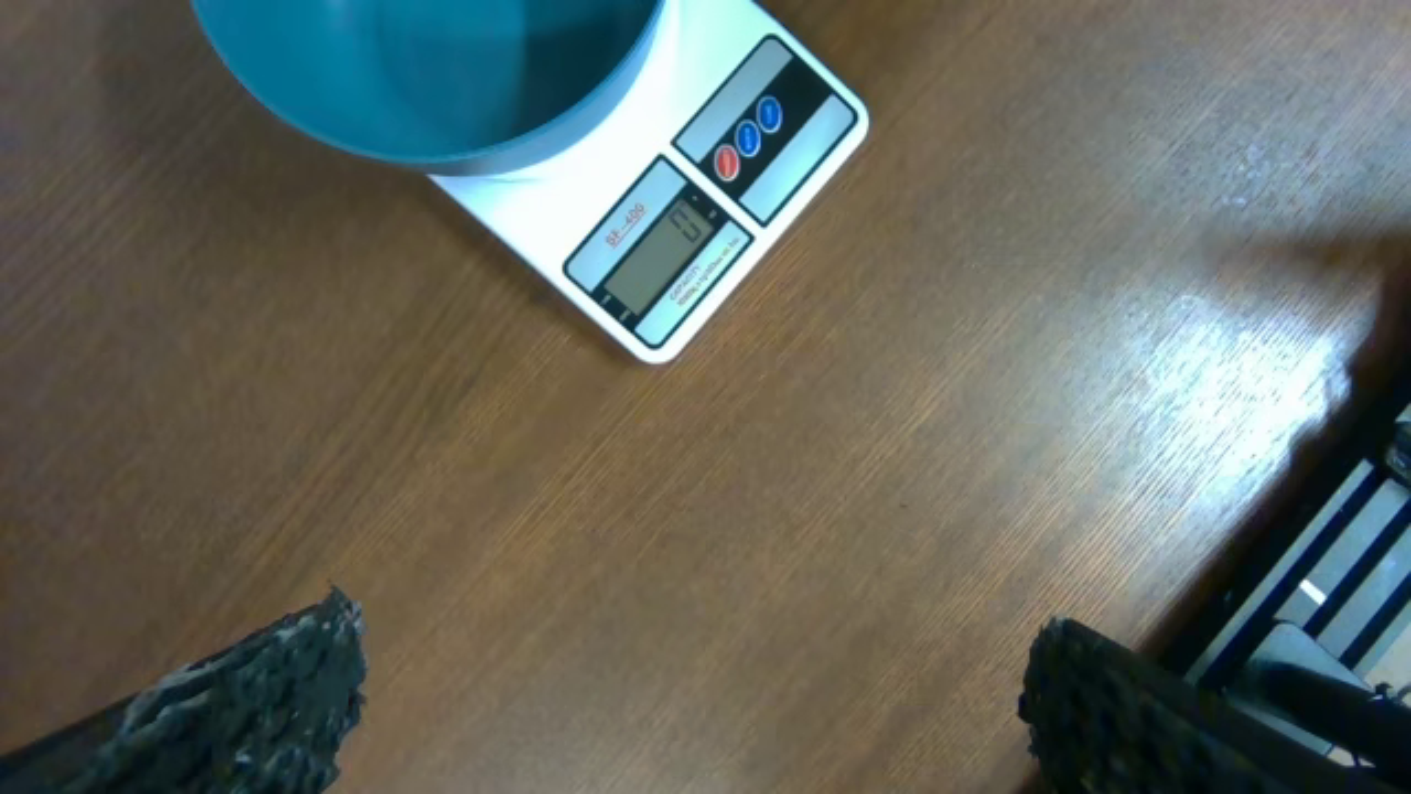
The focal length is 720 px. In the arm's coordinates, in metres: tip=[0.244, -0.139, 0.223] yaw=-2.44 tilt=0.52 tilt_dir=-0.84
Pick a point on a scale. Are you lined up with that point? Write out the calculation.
Scale: at (644, 219)
Where the gripper would land: (714, 507)
Offset right in the image ≈ -0.031 m
Offset up in the image ≈ 0.127 m
Image right, in the arm's axes = (cos(yaw), sin(yaw)) = (cos(-2.44), sin(-2.44)) = (-0.764, -0.645)
Image up, in the arm's axes = (-sin(yaw), cos(yaw)) = (0.645, -0.764)
Move = offset right × image right + offset up × image up = -0.031 × (-0.764, -0.645) + 0.127 × (0.645, -0.764) = (0.106, -0.077) m
Goal = tip + move = (0.244, -0.139) + (0.106, -0.077) = (0.350, -0.216) m
Distance to move = √(0.106² + (-0.077)²) = 0.131 m
Lined up (within 0.02 m)? 0.131 ≥ 0.02, so no
